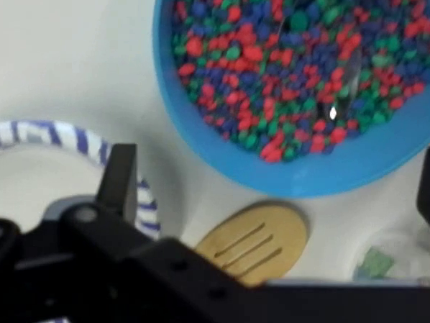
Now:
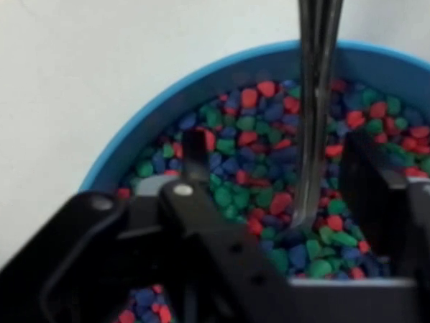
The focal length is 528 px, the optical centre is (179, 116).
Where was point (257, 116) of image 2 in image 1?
out of view
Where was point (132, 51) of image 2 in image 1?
out of view
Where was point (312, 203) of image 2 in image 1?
out of view
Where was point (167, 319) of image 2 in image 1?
[236, 82]
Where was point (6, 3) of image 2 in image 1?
out of view
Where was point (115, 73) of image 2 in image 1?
out of view
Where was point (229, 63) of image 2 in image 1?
out of view
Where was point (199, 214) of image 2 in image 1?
on the gripper
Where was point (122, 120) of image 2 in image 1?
out of view
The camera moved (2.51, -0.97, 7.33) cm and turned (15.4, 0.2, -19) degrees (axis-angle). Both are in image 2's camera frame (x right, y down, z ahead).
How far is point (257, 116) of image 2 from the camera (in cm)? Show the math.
Match in image 1: out of view, so can't triangulate
Depth by eye ≈ 19.7 cm
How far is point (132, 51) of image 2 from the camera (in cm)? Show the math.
Match in image 1: out of view, so can't triangulate
Depth by eye ≈ 22.7 cm
